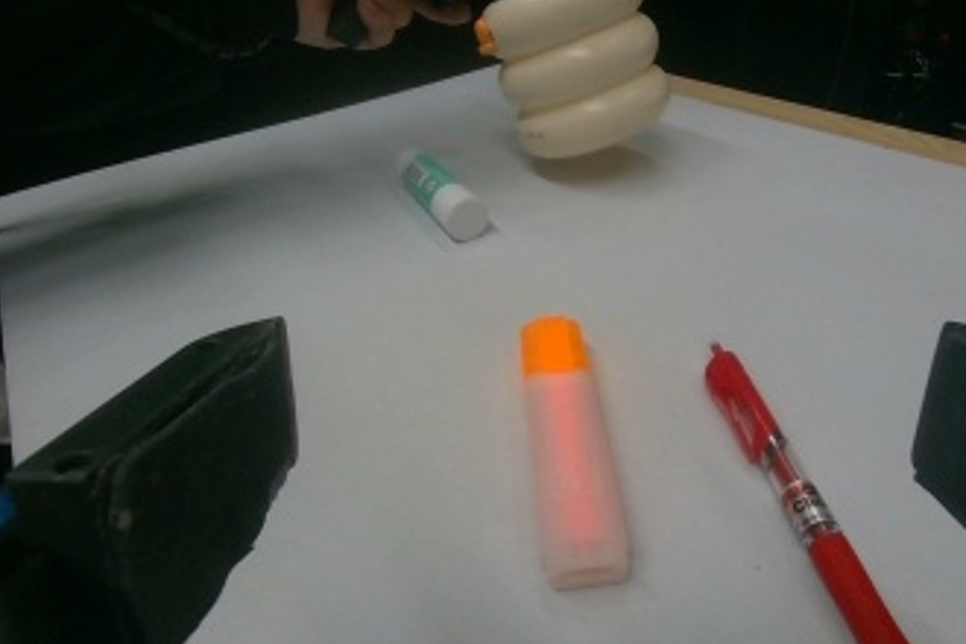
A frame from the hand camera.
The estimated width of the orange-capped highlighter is 2.4 cm.
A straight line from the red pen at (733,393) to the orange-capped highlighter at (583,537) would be 8.5 cm long.
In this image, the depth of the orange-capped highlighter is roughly 18.3 cm.
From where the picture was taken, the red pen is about 23.4 cm away.
